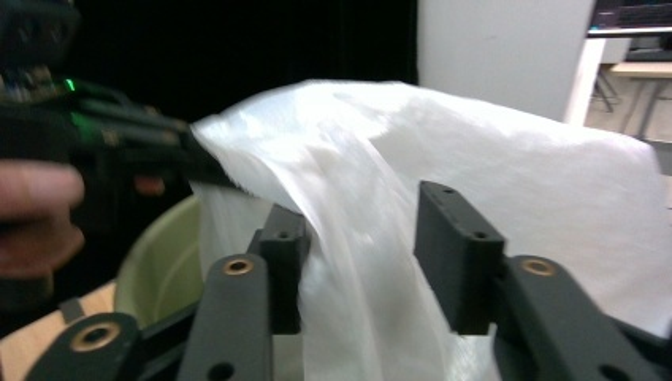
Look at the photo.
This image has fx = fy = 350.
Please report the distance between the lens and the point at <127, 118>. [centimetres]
It's 17.0 centimetres away.
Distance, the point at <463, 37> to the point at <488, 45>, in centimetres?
I get 13.0 centimetres.
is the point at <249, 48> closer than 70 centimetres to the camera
No.
